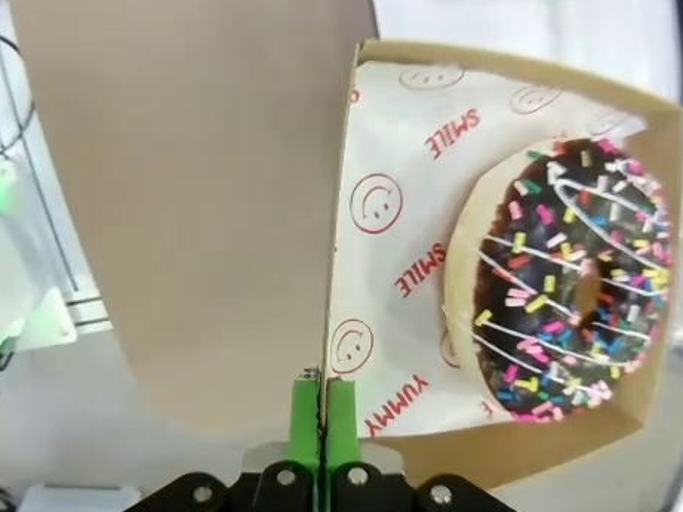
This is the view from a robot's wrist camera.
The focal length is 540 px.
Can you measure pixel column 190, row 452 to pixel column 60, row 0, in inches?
62.2
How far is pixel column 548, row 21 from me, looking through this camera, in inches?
14.8
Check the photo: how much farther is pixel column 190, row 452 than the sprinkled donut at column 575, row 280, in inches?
57.8
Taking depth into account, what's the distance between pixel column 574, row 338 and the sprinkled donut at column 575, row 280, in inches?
0.8
